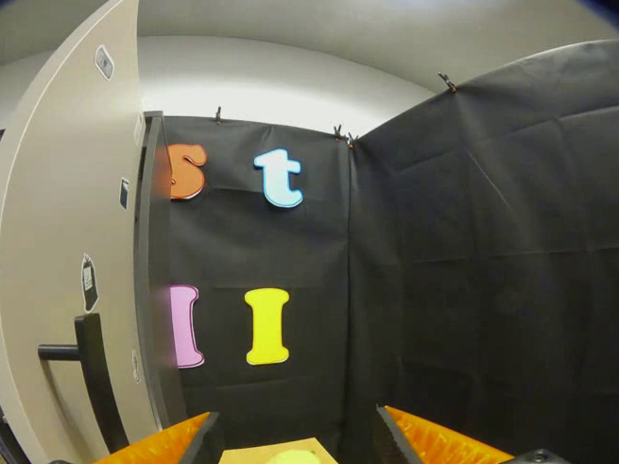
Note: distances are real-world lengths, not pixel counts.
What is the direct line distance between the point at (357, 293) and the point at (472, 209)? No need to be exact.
0.53 m
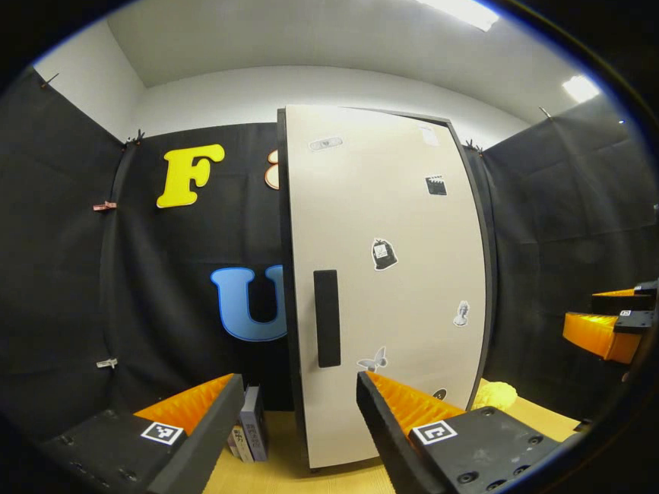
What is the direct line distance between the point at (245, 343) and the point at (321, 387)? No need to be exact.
0.52 m
